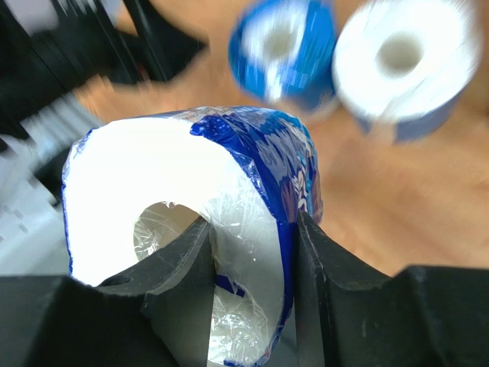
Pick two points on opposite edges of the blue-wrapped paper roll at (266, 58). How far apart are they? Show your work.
Actual size: about 10.1 cm
Edges: (229, 60), (331, 57)
Size in pixels = sqrt((331 - 229)^2 + (60 - 57)^2) = 102 px
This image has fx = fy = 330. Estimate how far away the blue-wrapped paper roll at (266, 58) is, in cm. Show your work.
Depth = focal length * actual size / size in pixels = 330 * 10.1 / 102 = 32.7 cm
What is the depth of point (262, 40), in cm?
31.6
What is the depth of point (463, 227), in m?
0.327
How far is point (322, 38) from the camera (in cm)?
29.4
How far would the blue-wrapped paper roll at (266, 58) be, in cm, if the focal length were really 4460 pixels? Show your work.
Depth = focal length * actual size / size in pixels = 4460 * 10.1 / 102 = 441.6 cm
